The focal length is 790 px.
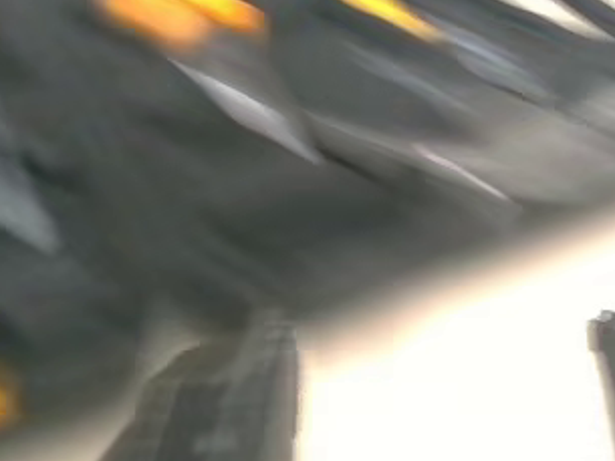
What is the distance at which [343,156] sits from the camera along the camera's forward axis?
22.7 centimetres

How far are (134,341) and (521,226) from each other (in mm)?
103

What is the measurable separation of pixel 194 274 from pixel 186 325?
16mm

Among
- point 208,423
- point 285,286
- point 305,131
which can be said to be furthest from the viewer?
point 305,131

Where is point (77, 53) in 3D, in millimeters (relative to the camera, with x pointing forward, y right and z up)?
(258, -71, 55)

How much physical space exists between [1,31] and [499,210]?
170 mm

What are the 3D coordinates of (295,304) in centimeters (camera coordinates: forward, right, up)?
(18.5, -0.3, -1.7)

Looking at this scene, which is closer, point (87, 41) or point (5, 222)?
point (5, 222)

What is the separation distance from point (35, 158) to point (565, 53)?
0.175 meters

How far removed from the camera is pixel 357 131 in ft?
0.766

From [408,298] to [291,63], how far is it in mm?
97

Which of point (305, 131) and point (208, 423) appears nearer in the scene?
point (208, 423)

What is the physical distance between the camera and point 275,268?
0.194 metres

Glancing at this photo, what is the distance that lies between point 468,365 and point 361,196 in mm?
55

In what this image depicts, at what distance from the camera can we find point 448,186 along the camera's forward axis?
219 mm

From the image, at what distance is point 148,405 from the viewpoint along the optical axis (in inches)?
2.87

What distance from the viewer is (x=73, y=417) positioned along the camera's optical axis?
16.8 centimetres

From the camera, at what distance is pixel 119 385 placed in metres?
0.170

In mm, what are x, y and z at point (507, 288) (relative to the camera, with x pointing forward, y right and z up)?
(217, 55, -16)

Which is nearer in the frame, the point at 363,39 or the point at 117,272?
the point at 117,272

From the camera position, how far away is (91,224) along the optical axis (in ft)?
0.677

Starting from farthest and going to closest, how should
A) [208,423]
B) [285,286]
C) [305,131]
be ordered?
[305,131] → [285,286] → [208,423]

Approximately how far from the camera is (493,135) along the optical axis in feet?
0.769
